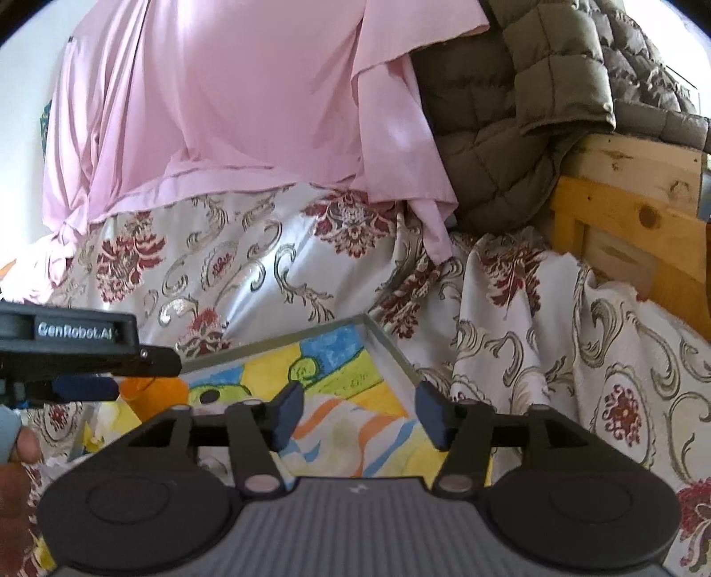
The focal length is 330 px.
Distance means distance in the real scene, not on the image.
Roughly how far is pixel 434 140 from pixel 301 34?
49.7cm

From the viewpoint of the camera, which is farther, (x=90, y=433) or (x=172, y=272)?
(x=172, y=272)

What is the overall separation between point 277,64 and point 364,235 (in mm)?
565

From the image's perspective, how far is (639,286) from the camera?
28.1 centimetres

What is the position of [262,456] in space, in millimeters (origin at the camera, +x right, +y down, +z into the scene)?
(-21, 32, 65)

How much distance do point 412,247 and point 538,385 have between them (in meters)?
0.274

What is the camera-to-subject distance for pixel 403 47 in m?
0.401

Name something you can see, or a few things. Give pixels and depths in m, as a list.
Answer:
- striped cloth (342, 433): 0.218 m
- olive quilted jacket (511, 133): 0.379 m

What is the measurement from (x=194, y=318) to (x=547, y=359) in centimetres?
37.7

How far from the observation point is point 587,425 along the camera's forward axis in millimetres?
172

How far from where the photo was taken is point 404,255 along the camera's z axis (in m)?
0.427

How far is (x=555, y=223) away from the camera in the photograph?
41.0 centimetres

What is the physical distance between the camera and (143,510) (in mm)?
41

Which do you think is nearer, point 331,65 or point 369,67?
point 369,67

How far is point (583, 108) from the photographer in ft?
0.816

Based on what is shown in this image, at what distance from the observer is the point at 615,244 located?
315 mm

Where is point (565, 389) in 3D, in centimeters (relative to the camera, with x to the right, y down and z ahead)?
(16.5, 6.4, 22.4)

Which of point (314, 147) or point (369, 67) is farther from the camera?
point (314, 147)
